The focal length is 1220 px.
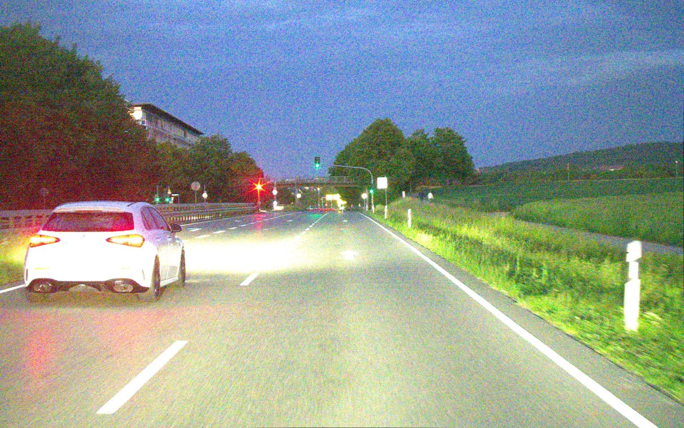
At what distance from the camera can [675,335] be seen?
13735 millimetres

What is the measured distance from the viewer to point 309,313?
51.1 ft

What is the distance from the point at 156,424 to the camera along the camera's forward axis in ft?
26.1

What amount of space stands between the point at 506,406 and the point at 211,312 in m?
7.35

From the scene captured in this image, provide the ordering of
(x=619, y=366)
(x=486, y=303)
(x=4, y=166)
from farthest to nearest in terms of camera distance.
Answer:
(x=4, y=166) → (x=486, y=303) → (x=619, y=366)

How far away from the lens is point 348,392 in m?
9.37

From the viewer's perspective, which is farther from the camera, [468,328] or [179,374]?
[468,328]

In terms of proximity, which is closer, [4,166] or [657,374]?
[657,374]

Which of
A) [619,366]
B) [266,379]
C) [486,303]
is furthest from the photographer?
[486,303]

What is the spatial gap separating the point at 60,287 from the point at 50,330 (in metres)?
2.17

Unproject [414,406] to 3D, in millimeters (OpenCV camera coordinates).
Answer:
(534, 1392, 8725)

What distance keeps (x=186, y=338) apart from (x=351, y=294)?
5.69m

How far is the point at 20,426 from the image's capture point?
7907mm

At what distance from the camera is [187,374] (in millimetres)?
10233

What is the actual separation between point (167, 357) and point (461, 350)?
2898 millimetres

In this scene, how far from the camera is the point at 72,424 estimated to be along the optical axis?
8.03m

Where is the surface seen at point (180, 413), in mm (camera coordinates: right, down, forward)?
(-1110, 1411, 8508)

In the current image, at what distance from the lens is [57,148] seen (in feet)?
251

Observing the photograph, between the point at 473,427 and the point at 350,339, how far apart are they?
4.85 m

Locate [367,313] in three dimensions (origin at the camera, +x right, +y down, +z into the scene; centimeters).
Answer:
(35, 130, 1540)

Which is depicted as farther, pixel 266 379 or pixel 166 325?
pixel 166 325

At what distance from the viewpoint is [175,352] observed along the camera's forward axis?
11.6 metres

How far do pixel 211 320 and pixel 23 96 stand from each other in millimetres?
61406
